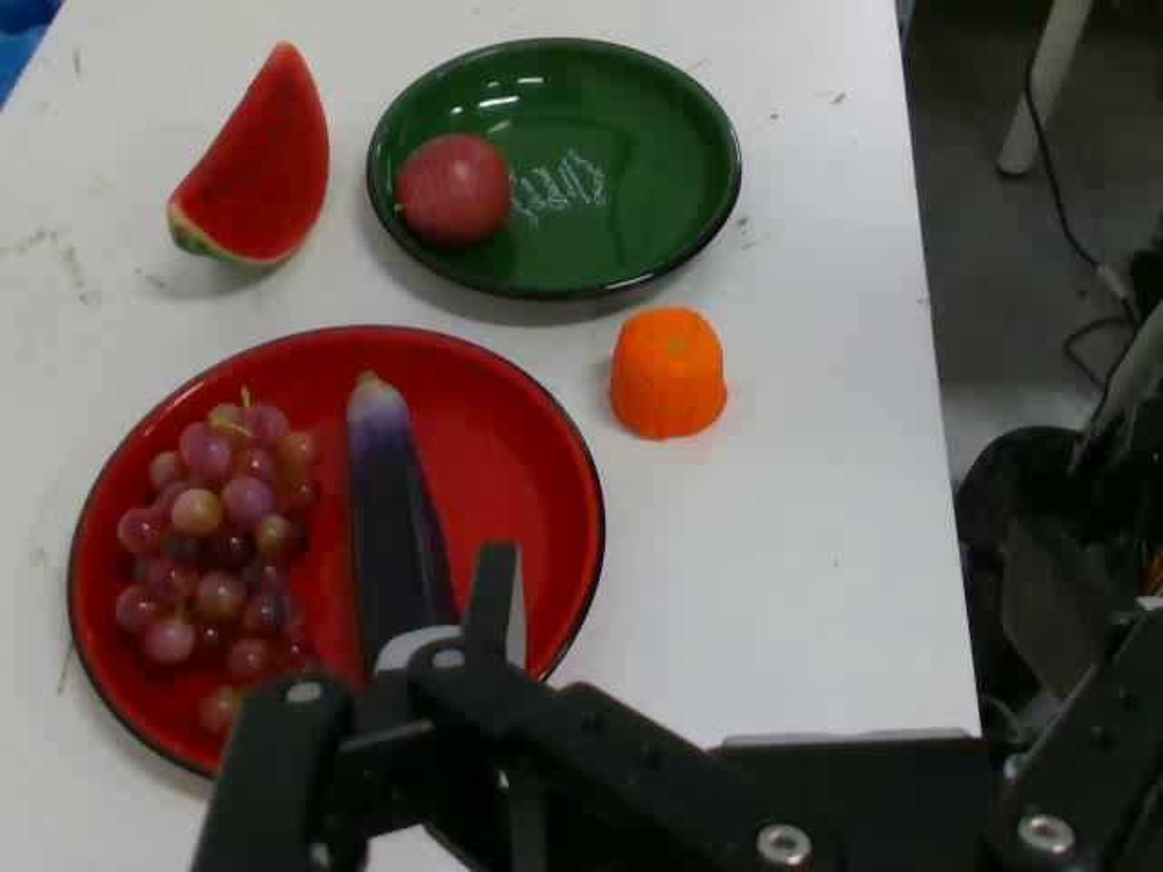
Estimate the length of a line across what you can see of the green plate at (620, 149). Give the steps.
True size ≈ 22.0 cm
Edge pixels: (367, 168), (740, 168)
Size in the image = 740 − 367 = 373 px
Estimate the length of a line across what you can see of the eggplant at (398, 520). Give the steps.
True size ≈ 3.8 cm
Edge pixels: (351, 527), (436, 515)
Size in the image = √((436 − 351)² + (527 − 515)²) = 86 px
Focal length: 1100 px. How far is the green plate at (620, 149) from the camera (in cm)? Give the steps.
Distance = focal length × true size / size in the image = 1100 × 22.0 / 373 = 64.9 cm
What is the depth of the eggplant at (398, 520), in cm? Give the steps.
Distance = focal length × true size / size in the image = 1100 × 3.8 / 86 = 48.6 cm
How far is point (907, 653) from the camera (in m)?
0.503
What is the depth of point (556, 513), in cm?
53.3
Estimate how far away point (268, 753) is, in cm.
11.7
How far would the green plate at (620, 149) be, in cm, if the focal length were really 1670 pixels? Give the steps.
Distance = focal length × true size / size in the image = 1670 × 22.0 / 373 = 98.5 cm
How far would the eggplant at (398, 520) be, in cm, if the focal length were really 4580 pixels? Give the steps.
Distance = focal length × true size / size in the image = 4580 × 3.8 / 86 = 202.4 cm
